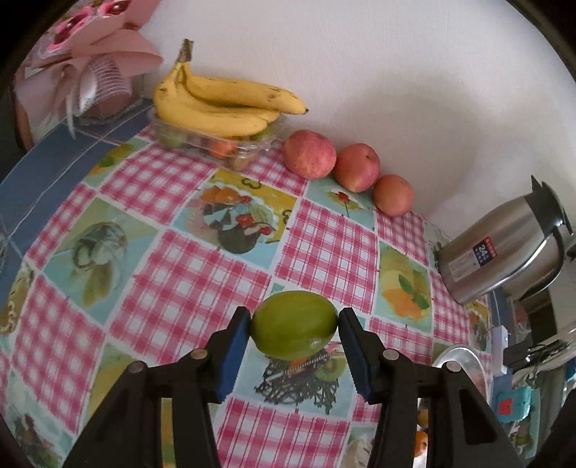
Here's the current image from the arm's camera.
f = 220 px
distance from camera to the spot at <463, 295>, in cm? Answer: Looks like 30.6 cm.
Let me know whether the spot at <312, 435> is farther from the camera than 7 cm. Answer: Yes.
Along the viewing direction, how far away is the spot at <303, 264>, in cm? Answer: Roughly 24.1 cm from the viewpoint.
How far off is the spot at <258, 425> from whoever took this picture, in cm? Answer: The spot at <258, 425> sits about 14.7 cm away.
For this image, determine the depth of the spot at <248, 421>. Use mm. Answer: Maybe 147 mm.
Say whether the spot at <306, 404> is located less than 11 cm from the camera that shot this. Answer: No.
